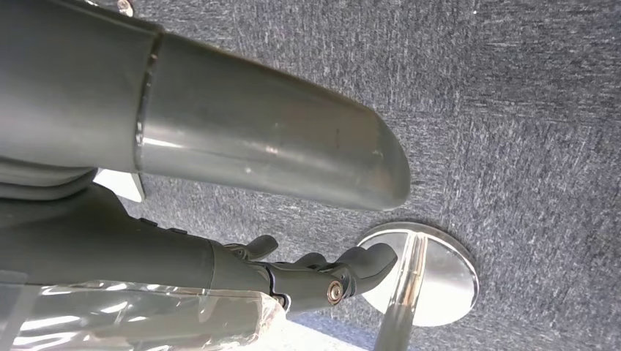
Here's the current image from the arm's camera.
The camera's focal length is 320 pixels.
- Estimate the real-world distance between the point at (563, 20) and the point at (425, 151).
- 28.1 cm
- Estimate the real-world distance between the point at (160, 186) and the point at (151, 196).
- 7.4 cm
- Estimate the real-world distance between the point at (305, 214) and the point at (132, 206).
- 71.4 cm
